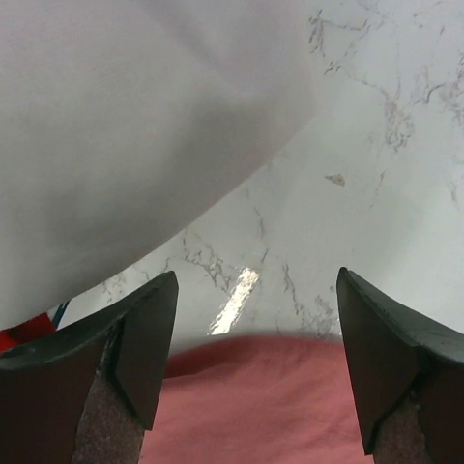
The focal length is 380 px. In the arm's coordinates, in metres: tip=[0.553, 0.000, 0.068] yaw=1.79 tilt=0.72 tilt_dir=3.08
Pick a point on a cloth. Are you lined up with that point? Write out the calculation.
Cloth: pixel (245, 400)
Going straight down, the gripper lands at: (232, 251)
Gap right in the image ≈ 0.006 m
Gap up in the image ≈ -0.092 m
Image right, in the arm's axes = (cos(yaw), sin(yaw)) = (cos(1.79), sin(1.79)) = (-0.217, 0.976)
Image up, in the arm's axes = (-sin(yaw), cos(yaw)) = (-0.976, -0.217)
Move = gap right · image right + gap up · image up = 0.006 · (-0.217, 0.976) + (-0.092) · (-0.976, -0.217) = (0.088, 0.026) m
Target = tip + move = (0.553, 0.000) + (0.088, 0.026) = (0.641, 0.026) m
Length of the move = √(0.088² + 0.026²) = 0.092 m
Lined up (within 0.02 m)? 0.092 ≥ 0.02, so no
